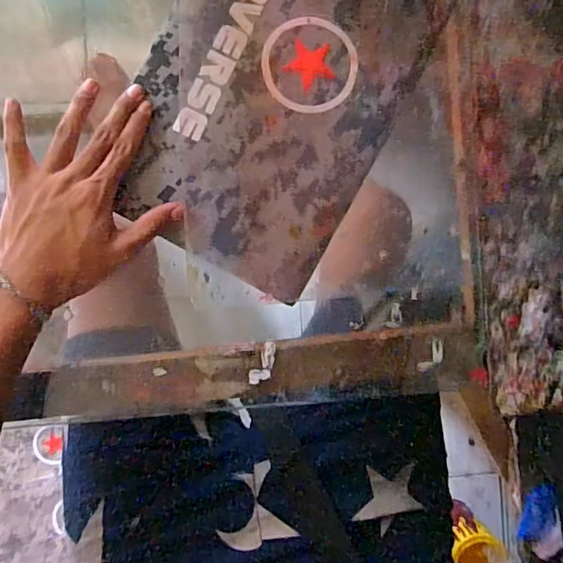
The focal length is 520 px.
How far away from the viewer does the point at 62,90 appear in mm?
1024

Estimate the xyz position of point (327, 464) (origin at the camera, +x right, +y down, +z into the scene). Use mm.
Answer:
(43, 165, 498)

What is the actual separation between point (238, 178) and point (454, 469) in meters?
0.956

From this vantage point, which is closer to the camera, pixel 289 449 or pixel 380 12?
pixel 380 12

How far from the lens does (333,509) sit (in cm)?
48.4

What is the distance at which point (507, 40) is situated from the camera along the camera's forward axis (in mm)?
414

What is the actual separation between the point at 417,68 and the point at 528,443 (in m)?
0.781

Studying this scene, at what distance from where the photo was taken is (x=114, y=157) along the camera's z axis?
0.382 m

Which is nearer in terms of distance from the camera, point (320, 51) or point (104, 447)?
point (320, 51)

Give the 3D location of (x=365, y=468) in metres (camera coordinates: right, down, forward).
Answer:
(0.076, 0.167, 0.493)

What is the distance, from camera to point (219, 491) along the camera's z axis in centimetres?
49.4

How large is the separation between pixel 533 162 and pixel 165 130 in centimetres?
30.6

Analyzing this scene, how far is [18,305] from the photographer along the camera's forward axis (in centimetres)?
35.5

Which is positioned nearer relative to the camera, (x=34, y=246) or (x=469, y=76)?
(x=34, y=246)

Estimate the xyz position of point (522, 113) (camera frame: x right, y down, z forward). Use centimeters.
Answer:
(20.3, -14.2, 42.2)

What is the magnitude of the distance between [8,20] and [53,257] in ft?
2.637

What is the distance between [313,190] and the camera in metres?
0.411

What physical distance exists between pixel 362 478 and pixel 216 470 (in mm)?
133

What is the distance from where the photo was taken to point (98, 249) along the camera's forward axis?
0.374 m

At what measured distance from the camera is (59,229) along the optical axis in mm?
363

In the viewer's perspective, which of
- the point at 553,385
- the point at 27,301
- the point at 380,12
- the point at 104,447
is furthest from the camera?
the point at 104,447

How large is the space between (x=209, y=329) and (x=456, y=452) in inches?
23.19

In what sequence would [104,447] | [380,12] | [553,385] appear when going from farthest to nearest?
[104,447]
[553,385]
[380,12]
